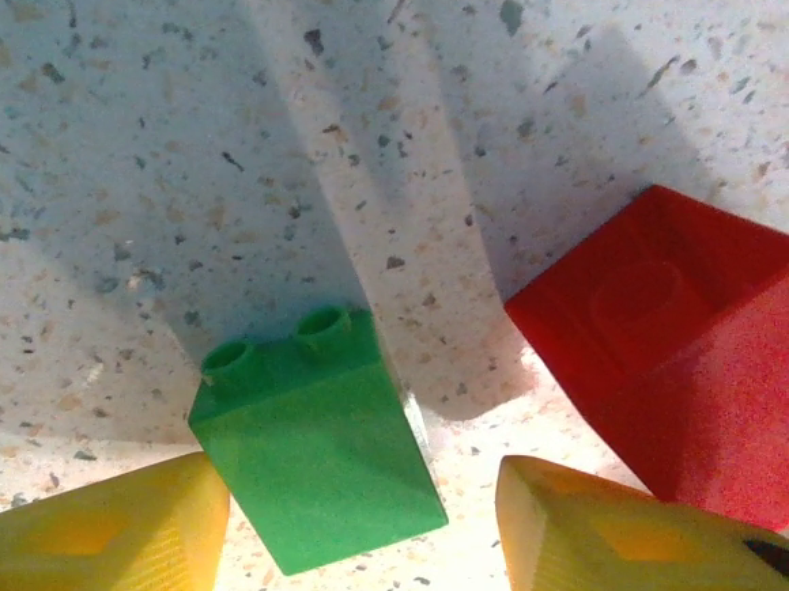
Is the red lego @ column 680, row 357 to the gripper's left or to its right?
Relative to the gripper, the red lego @ column 680, row 357 is on the right.
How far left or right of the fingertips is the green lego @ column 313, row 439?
Measured sideways from the fingers, the position of the green lego @ column 313, row 439 is 0.3 inches left.
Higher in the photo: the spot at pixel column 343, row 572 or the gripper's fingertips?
The gripper's fingertips are higher in the photo.
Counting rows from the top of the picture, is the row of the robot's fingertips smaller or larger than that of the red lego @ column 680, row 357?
The row number is larger for the robot's fingertips.
